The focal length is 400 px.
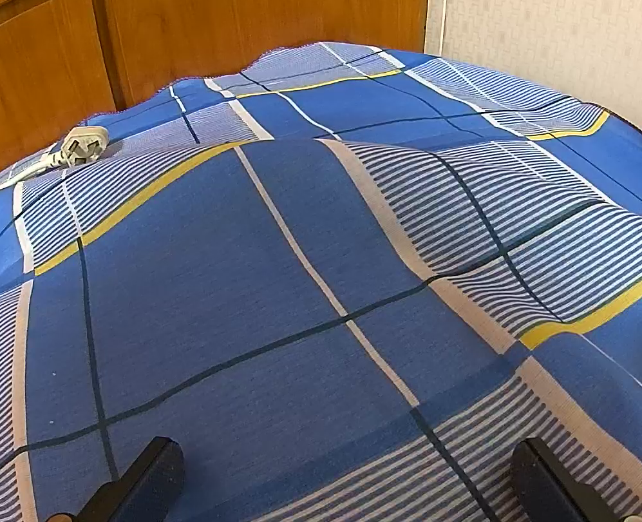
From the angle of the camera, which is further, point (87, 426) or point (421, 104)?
point (421, 104)

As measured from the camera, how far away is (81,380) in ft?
0.41

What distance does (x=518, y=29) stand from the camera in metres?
0.35

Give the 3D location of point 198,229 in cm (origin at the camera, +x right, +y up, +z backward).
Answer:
(-5.5, 1.5, -17.4)

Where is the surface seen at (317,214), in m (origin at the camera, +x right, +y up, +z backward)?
(-0.002, 0.021, -0.173)

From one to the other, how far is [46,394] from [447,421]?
145 millimetres

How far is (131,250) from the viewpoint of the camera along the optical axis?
0.567ft

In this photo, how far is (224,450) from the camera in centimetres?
10.5

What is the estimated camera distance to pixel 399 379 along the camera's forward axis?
0.12m

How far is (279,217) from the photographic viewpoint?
17.5 centimetres

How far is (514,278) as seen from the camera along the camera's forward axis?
15.2 cm

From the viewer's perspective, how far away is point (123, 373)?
0.417 ft

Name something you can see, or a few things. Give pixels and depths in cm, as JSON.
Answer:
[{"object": "plug", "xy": [80, 145], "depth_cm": 24.6}]

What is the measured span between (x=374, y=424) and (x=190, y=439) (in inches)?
2.23

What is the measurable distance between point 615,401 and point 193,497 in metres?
0.13

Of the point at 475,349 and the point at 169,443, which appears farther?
the point at 475,349

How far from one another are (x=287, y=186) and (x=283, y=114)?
0.444 ft

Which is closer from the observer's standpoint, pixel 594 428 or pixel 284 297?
pixel 594 428
